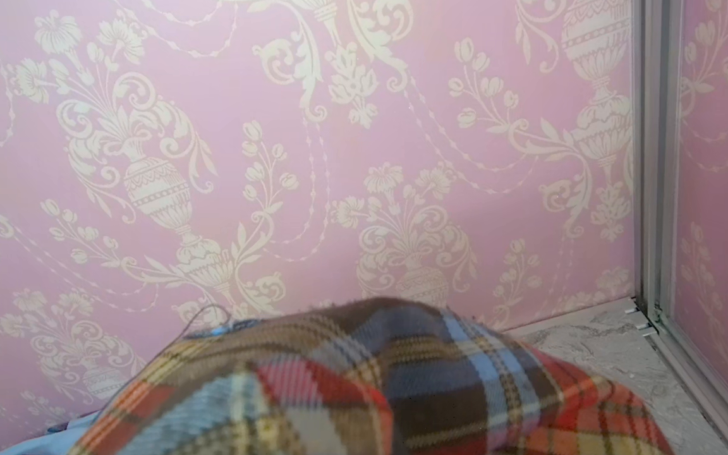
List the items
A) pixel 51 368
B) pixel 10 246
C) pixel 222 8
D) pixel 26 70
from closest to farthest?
pixel 222 8, pixel 26 70, pixel 10 246, pixel 51 368

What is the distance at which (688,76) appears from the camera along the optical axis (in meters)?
0.45

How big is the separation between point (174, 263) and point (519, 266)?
500 millimetres

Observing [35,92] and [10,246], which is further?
[10,246]

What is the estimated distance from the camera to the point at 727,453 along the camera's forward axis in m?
0.46

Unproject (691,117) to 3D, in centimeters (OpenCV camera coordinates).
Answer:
(36.1, -11.5, 46.5)

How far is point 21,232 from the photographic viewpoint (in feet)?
1.90

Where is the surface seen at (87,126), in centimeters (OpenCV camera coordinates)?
(-32.9, -11.4, 50.1)

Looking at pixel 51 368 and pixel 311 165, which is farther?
pixel 51 368

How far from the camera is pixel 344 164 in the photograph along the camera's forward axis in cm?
53.6

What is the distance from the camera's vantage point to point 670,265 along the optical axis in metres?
0.59

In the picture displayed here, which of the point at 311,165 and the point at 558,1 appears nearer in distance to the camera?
the point at 558,1

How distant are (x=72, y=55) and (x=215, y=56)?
0.16 metres

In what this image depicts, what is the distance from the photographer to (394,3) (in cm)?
43.8

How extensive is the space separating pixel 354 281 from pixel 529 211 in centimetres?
26.3

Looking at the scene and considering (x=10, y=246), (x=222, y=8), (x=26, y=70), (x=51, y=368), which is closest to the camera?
(x=222, y=8)

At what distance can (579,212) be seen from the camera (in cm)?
58.5

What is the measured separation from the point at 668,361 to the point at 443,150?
0.39 metres

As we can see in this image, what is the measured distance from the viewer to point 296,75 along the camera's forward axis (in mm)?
475

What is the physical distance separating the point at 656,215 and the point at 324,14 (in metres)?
0.48

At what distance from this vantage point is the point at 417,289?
647 mm

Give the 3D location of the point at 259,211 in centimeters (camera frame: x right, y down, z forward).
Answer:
(-14.0, -2.2, 56.9)

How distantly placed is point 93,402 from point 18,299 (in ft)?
0.75
